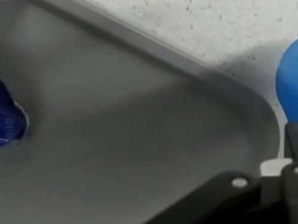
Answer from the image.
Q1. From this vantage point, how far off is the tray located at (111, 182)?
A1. 34.9 cm

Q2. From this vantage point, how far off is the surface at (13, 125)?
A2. 28.5 cm

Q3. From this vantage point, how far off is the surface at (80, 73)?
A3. 31.0 cm

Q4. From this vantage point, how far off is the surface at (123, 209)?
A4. 36.0 cm

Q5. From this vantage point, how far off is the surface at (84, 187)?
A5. 35.1 cm

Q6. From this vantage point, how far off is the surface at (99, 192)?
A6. 35.3 cm

